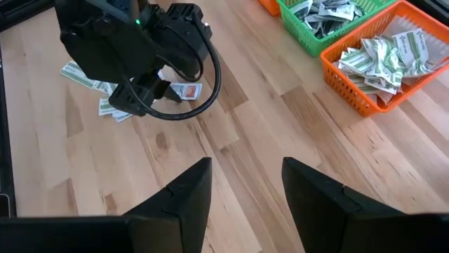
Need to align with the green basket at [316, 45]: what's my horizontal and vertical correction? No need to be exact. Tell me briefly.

Shift it 5 inches to the right and 2 inches up.

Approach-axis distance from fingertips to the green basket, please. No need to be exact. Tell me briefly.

It's 10 inches.

